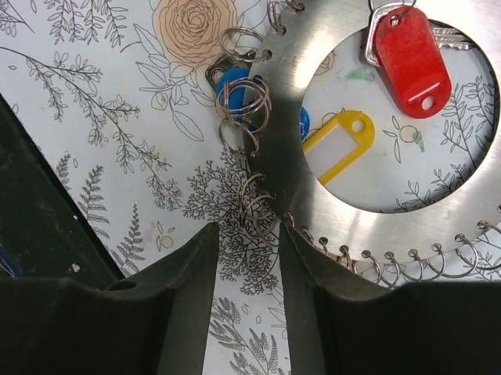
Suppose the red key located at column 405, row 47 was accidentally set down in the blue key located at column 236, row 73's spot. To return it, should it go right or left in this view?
right
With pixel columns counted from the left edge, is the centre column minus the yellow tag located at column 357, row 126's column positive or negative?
negative
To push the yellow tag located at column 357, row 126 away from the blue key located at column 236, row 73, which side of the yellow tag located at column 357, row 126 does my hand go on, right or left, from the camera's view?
left
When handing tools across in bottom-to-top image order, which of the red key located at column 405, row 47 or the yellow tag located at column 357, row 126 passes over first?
the yellow tag
